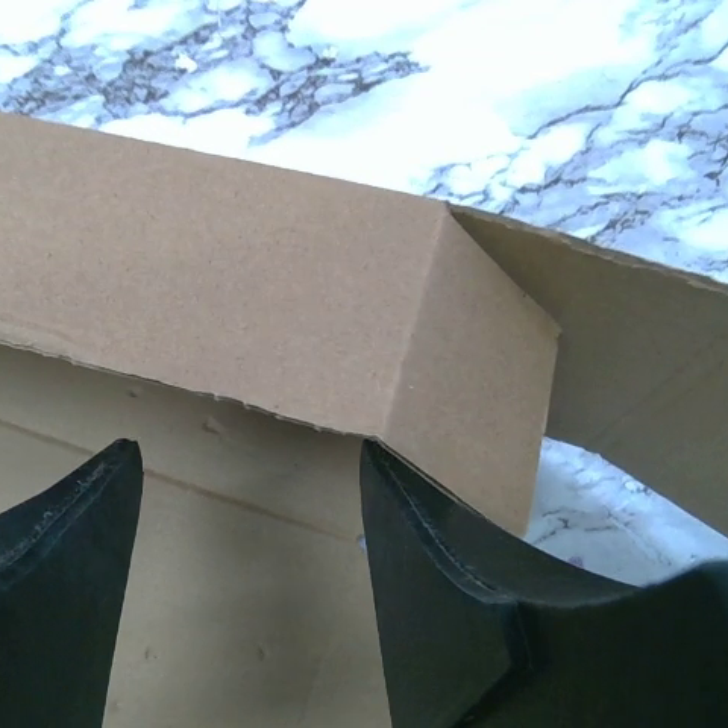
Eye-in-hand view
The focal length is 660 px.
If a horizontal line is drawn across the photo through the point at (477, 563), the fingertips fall above it.
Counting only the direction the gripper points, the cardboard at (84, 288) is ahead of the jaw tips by 0.3 inches.
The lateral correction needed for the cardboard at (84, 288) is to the left.
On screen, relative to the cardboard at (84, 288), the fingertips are lower.
